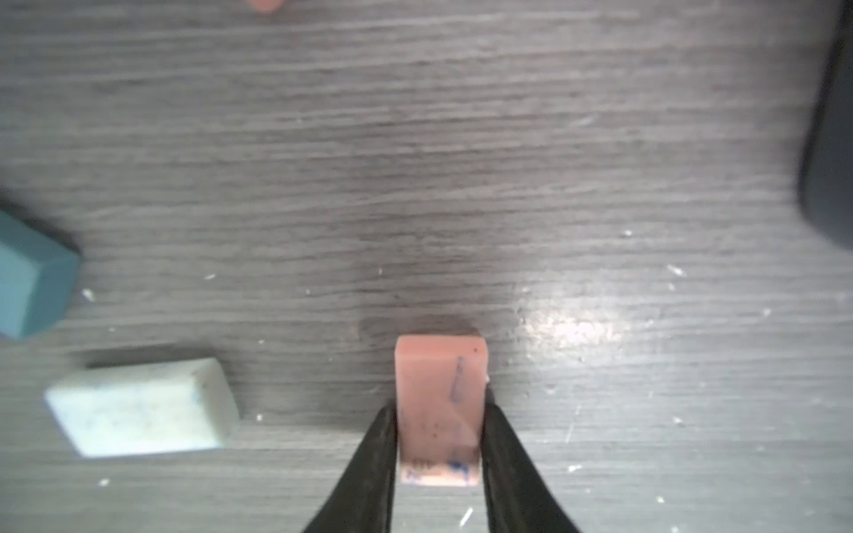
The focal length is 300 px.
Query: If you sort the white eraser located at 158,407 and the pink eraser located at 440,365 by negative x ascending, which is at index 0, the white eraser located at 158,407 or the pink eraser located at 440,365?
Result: the pink eraser
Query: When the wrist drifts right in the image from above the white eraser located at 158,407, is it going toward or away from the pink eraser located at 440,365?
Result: toward
